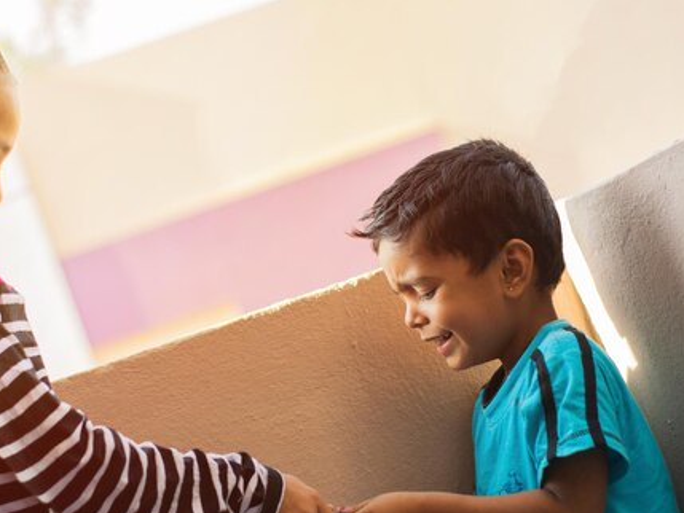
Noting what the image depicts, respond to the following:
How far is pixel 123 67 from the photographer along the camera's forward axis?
668cm

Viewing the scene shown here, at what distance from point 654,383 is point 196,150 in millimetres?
6120

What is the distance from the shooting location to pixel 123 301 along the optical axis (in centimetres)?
687

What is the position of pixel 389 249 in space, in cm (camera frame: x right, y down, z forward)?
(6, -1, 118)

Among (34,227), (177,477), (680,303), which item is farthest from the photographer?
(34,227)

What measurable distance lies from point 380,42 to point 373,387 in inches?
236

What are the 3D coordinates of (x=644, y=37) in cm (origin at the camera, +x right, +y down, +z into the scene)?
(202, -147, 641)

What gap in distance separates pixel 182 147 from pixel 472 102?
7.17 feet

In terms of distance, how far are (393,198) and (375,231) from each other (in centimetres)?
5

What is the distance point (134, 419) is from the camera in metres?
1.19

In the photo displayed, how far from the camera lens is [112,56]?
6.62 meters

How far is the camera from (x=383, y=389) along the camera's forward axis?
1285 mm

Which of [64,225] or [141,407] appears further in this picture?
[64,225]

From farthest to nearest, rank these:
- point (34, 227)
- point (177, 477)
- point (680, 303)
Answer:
1. point (34, 227)
2. point (680, 303)
3. point (177, 477)

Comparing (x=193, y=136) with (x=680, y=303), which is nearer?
(x=680, y=303)

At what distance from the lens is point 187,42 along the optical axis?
6816 mm

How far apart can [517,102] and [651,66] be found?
2.99 feet

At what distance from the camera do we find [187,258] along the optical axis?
6902 millimetres

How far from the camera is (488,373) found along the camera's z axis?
133cm

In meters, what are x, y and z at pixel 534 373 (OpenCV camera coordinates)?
(0.22, 0.13, 1.09)

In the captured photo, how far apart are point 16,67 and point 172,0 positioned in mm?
5459

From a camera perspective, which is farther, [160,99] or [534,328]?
[160,99]

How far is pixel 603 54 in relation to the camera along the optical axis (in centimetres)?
686
